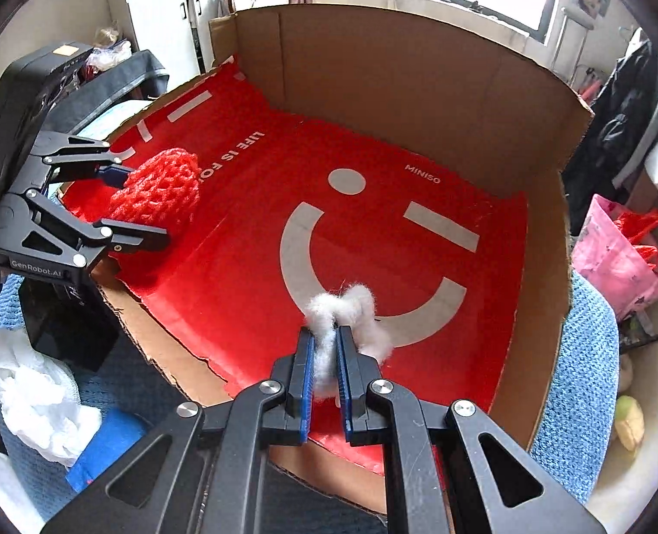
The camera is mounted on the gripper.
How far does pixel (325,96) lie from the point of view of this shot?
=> 23.9 cm
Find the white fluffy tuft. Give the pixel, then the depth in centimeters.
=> (354,303), 12.6 cm
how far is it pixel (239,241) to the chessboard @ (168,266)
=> I don't see a chessboard.
